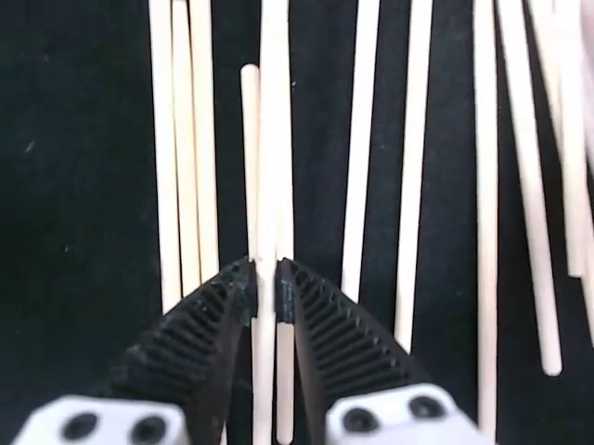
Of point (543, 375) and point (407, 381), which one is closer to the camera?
point (407, 381)

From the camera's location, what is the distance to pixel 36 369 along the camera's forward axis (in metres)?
0.14

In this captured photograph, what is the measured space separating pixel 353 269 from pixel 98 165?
0.288 feet

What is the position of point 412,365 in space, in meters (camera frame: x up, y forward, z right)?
(-0.030, 0.088, 0.022)

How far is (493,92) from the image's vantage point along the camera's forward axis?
0.13 m

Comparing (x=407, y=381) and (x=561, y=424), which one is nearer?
(x=407, y=381)

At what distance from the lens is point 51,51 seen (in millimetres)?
123

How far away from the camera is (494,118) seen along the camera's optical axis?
0.436 feet

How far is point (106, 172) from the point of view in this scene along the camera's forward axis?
131mm

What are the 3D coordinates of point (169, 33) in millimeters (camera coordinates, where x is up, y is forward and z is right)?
(56, 124, -40)

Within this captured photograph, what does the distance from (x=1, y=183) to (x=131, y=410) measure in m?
0.10

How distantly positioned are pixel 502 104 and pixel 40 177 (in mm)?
147

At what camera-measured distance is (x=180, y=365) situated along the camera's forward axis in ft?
0.29

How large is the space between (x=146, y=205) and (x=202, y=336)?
0.185ft

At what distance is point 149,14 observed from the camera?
12.2 cm

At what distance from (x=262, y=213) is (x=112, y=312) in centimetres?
6.2

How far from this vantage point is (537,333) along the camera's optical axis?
0.15m

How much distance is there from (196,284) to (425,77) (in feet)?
0.33

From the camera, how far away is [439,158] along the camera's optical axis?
0.446 ft

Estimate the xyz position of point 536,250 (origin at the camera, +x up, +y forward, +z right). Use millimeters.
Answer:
(-10, 143, 78)

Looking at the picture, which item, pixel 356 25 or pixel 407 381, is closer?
pixel 407 381
